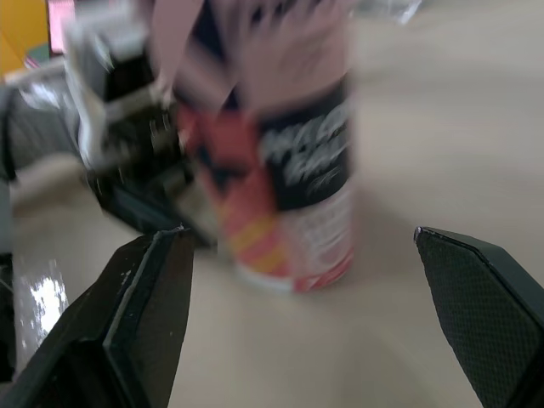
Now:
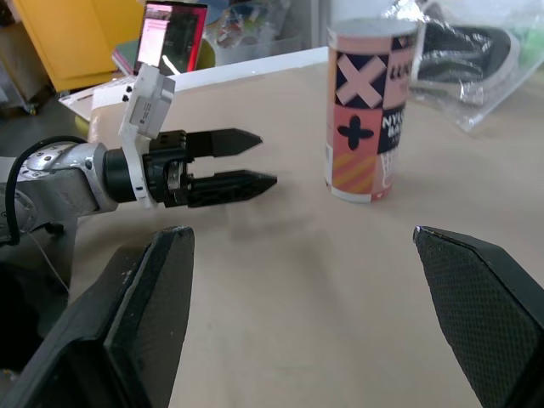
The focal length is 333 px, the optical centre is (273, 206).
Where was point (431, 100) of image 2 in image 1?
[362, 14]
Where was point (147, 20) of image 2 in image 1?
[52, 5]
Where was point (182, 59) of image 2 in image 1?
hidden
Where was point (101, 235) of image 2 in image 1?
[41, 191]
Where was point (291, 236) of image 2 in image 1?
hidden
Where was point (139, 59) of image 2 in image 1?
[54, 48]
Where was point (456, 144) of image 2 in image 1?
[395, 40]
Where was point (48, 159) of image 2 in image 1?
out of view
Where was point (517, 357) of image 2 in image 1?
on the gripper
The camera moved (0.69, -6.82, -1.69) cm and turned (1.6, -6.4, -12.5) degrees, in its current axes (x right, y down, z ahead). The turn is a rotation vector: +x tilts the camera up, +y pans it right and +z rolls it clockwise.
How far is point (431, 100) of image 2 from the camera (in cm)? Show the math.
Match in image 1: (362, 14)
Lens distortion: small
With the camera's turn undone = (362, 14) rotated by (-1.6, 6.4, 12.5) degrees = (442, 46)
Disparity in y = 46 - 100 = -54 px
Pixels from centre = 46 - 206 = -160 px
Depth = (focal length · move down - pixels from centre · move ahead) / disparity = (333 · (-6.82) - (-160) · (-1.69)) / (-54) = (-2271.06 - 270.4) / (-54) = -2541.46 / (-54) = 47.1 cm
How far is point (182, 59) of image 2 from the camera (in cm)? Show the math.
Match in image 1: hidden, so can't triangulate
Depth by eye ≈ 79.9 cm
